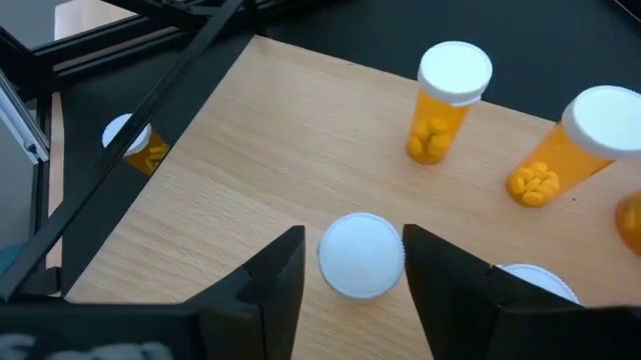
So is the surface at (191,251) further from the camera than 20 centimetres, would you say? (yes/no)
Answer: no
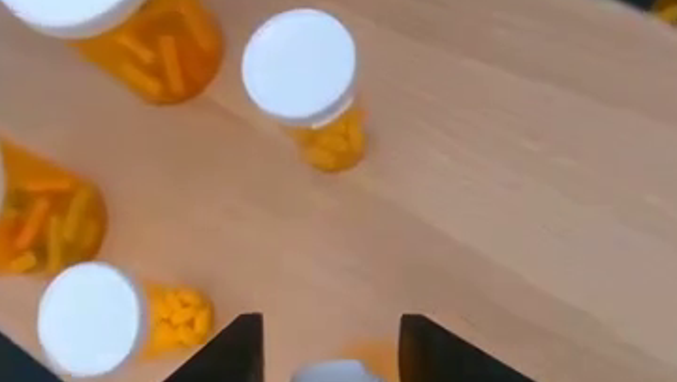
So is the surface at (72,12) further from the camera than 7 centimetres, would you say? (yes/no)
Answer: yes
